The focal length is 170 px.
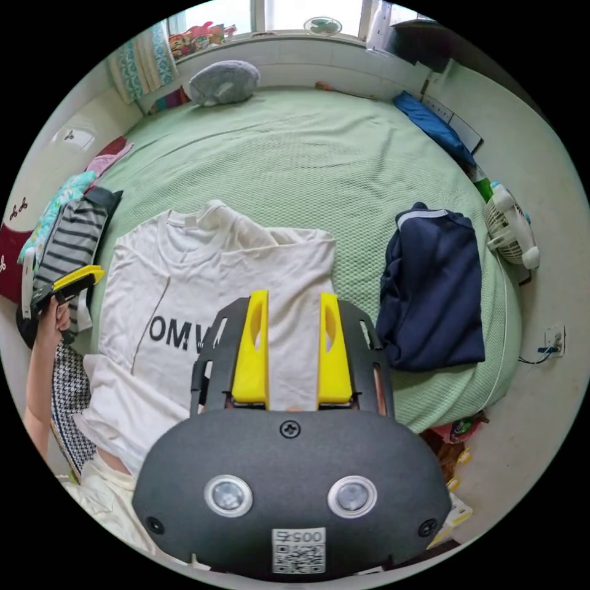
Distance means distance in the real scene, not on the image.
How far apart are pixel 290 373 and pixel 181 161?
0.68 meters

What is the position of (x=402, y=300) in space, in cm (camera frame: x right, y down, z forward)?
(16.6, 0.4, 23.8)

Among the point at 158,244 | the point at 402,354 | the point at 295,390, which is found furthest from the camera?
the point at 158,244

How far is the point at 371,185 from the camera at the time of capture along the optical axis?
334 mm

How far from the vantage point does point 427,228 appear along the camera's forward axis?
0.786 feet

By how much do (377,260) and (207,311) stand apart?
0.31 metres

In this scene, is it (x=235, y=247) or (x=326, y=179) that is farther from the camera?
(x=326, y=179)

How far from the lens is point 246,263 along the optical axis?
0.917 ft

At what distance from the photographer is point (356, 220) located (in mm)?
303

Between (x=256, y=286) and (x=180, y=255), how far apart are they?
18.5 cm

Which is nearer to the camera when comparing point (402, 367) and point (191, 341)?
point (402, 367)

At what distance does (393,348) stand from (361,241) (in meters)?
0.19

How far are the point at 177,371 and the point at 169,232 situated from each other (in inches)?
11.75

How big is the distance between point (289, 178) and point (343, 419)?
41.9 centimetres

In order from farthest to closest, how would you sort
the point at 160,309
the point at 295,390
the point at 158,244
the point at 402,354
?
the point at 158,244 > the point at 160,309 > the point at 295,390 > the point at 402,354

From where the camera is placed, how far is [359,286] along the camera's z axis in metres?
0.28

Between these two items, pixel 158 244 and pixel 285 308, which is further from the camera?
pixel 158 244

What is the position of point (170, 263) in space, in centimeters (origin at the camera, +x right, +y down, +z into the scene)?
(-26.0, -7.0, 29.5)

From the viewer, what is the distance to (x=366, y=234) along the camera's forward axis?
11.64 inches

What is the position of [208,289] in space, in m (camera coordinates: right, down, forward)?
(-0.152, -0.014, 0.274)

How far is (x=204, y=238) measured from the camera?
0.30 meters

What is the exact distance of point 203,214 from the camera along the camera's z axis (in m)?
0.30

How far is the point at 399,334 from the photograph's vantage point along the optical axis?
22.0 cm
